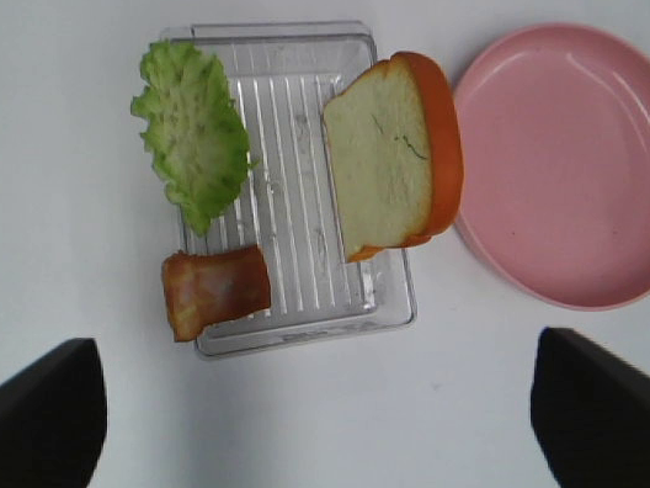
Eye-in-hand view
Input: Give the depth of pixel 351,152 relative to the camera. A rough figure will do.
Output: 38 centimetres.
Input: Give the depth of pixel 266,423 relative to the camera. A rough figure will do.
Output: 39 centimetres.
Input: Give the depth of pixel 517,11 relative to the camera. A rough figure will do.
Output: 48 centimetres.
